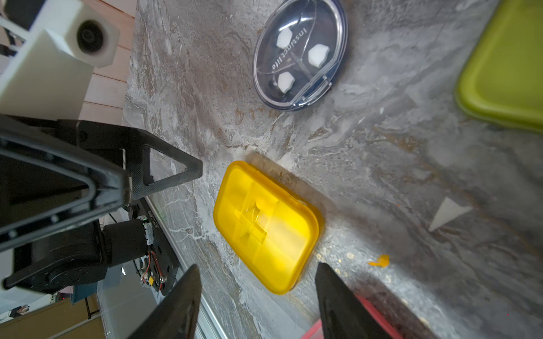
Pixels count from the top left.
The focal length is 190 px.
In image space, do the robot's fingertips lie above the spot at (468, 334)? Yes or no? Yes
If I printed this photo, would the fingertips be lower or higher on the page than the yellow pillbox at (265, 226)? Lower
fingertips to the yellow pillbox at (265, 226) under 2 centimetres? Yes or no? No
